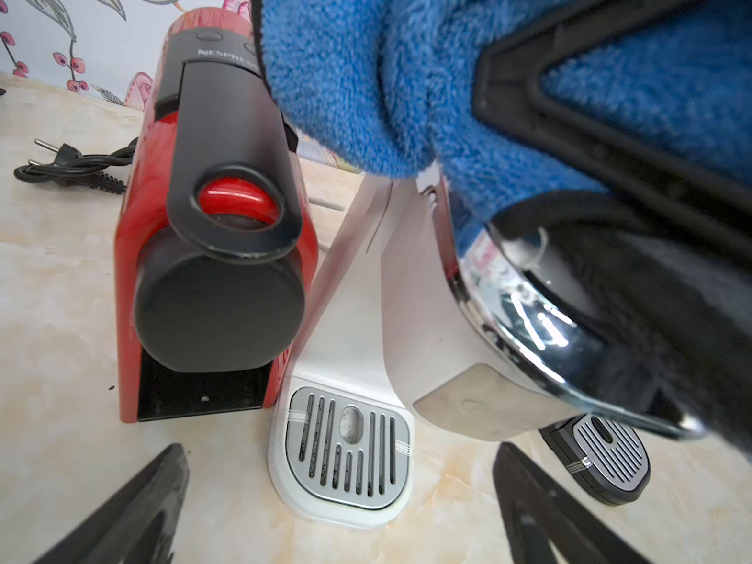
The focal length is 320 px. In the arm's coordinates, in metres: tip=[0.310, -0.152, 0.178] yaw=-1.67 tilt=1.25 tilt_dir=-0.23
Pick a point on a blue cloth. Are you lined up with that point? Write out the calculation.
Blue cloth: pixel (661, 73)
Where the gripper would land, going straight down: (247, 539)
Offset right in the image ≈ 0.012 m
Offset up in the image ≈ 0.026 m
Image right, in the arm's axes = (cos(yaw), sin(yaw)) = (cos(-1.67), sin(-1.67)) = (-0.099, -0.995)
Image up, in the arm's axes = (-sin(yaw), cos(yaw)) = (0.995, -0.099)
Move = offset right × image right + offset up × image up = 0.012 × (-0.099, -0.995) + 0.026 × (0.995, -0.099) = (0.025, -0.015) m
New position = tip + move = (0.310, -0.152) + (0.025, -0.015) = (0.335, -0.167) m
Distance to move = √(0.025² + (-0.015)²) = 0.029 m
Lined up (within 0.02 m)? 0.029 ≥ 0.02, so no
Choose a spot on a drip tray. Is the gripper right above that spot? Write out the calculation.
Drip tray: pixel (348, 439)
Where the gripper would land, going straight down: (247, 539)
Offset right in the image ≈ 0.064 m
Offset up in the image ≈ 0.060 m
Image right, in the arm's axes = (cos(yaw), sin(yaw)) = (cos(-1.67), sin(-1.67)) = (-0.099, -0.995)
Image up, in the arm's axes = (-sin(yaw), cos(yaw)) = (0.995, -0.099)
Move = offset right × image right + offset up × image up = 0.064 × (-0.099, -0.995) + 0.060 × (0.995, -0.099) = (0.053, -0.070) m
New position = tip + move = (0.310, -0.152) + (0.053, -0.070) = (0.363, -0.222) m
Distance to move = √(0.053² + (-0.070)²) = 0.088 m
Lined up (within 0.02 m)? 0.088 ≥ 0.02, so no
